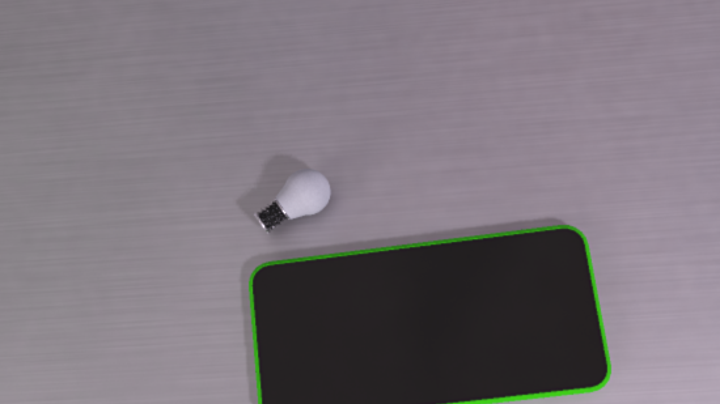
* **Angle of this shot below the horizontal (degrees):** 74°
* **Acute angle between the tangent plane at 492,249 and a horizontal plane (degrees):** 0°
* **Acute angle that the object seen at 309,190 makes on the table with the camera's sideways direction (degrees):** 35°
